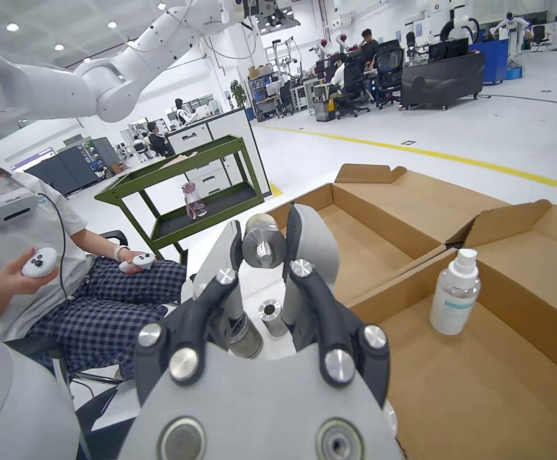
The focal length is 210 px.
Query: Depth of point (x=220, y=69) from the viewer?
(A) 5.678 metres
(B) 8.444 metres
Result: (A)
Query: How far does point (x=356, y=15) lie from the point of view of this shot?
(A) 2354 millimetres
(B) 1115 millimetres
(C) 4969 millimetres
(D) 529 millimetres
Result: (C)
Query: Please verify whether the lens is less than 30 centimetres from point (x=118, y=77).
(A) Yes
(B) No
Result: (B)
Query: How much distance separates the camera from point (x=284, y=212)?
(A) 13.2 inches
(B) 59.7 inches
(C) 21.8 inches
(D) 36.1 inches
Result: (C)
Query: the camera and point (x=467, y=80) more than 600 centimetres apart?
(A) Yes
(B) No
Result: (B)
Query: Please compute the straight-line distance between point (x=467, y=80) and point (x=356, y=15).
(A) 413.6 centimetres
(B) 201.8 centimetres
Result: (A)
